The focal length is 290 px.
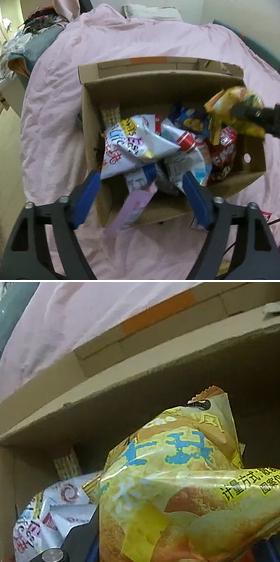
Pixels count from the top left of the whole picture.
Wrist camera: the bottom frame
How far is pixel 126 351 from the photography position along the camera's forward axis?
0.354 m

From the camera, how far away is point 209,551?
0.074 meters

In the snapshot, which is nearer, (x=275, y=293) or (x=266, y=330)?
(x=266, y=330)

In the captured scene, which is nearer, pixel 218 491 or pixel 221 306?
pixel 218 491

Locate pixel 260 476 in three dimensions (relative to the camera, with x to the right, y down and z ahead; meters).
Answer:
(0.034, 0.015, 0.077)

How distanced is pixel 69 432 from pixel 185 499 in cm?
18.2

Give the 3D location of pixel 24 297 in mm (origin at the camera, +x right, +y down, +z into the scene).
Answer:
(-274, -281, 592)

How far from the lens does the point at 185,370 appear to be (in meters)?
0.156

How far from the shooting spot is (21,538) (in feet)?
0.726

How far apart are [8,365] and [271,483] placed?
20.29 inches

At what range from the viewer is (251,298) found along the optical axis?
0.865 feet

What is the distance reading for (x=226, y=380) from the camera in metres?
0.169

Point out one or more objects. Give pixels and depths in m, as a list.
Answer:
- yellow chip bag (190, 508): 0.076 m

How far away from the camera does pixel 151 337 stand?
0.332 meters

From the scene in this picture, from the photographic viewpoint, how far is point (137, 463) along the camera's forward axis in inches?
3.54

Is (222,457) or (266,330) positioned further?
(266,330)

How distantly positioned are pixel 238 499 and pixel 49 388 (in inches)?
12.10

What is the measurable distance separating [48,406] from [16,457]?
0.084 metres
